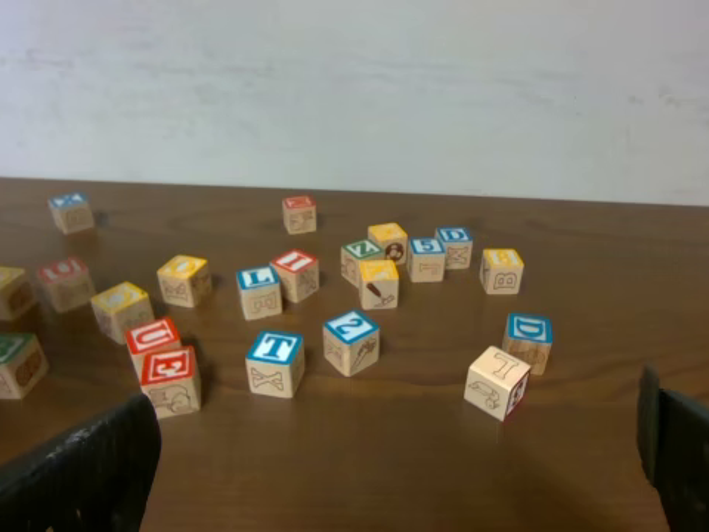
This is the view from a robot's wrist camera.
Operator: Which side of the yellow block @ (124, 294) do I put my fingers on to slide it closer to the gripper, right or left, in the camera view?
Robot: left
Operator: Hit the yellow-faced wooden cube @ (0, 290) from its left side, as seen in the image: would it move toward the picture's middle?
Robot: yes
Operator: With x counting up from the image's left edge, would assigning the yellow block @ (124, 294)'s x to the yellow-faced wooden cube @ (0, 290) by mistake give an x that is too large or too small?
Robot: too large
